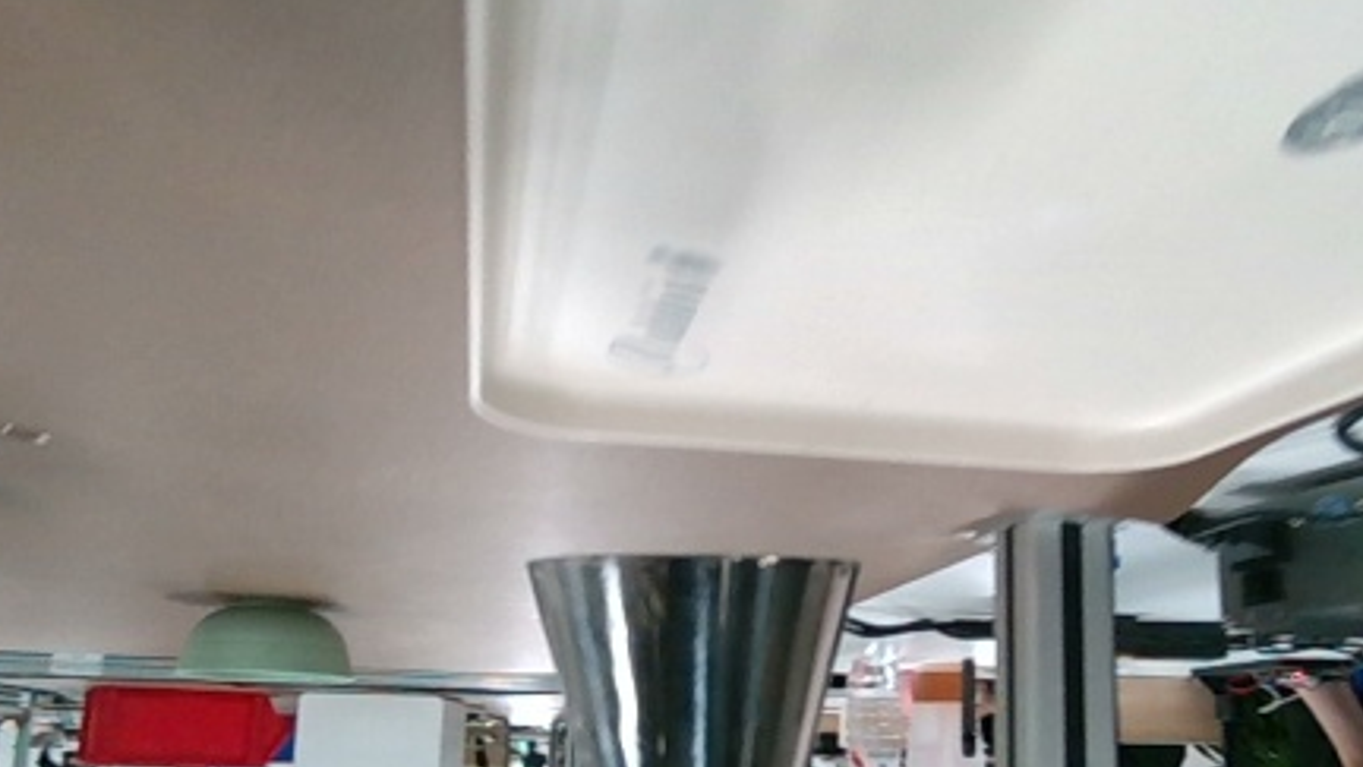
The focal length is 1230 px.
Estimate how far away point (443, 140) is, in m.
0.221
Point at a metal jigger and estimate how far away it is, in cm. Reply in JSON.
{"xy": [692, 658], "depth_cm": 13.0}
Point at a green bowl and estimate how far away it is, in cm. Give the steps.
Position in the image: (272, 642)
Edges: (187, 642), (342, 642)
Size in pixels = 342 - 187 = 155 px
Actual size ≈ 11.4 cm
Depth = focal length * actual size / size in pixels = 1230 * 11.4 / 155 = 90.5 cm
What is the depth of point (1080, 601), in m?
0.514
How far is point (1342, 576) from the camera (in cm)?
48.1
